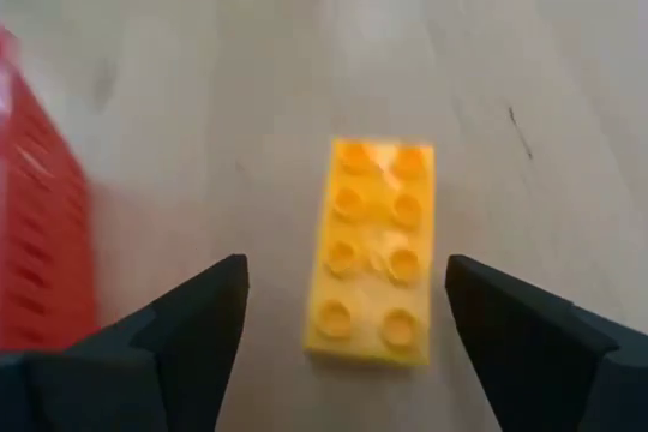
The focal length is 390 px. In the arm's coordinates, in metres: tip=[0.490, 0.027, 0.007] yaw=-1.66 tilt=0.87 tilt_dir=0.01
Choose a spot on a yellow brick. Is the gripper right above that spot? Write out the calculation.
Yellow brick: pixel (372, 264)
Where the gripper would land: (347, 278)
Gap right in the image ~ 0.007 m
Gap up in the image ~ 0.001 m
Image right, in the arm's axes = (cos(yaw), sin(yaw)) = (cos(-1.66), sin(-1.66)) = (-0.089, -0.996)
Image up, in the arm's axes = (-sin(yaw), cos(yaw)) = (0.996, -0.089)
Move = gap right * image right + gap up * image up = 0.007 * (-0.089, -0.996) + 0.001 * (0.996, -0.089) = (0.000, -0.007) m
Goal = tip + move = (0.490, 0.027) + (0.000, -0.007) = (0.490, 0.020) m
Length of the move = sqrt(0.000**2 + (-0.007)**2) = 0.007 m
Lined up (within 0.02 m)? 0.007 < 0.02, so yes
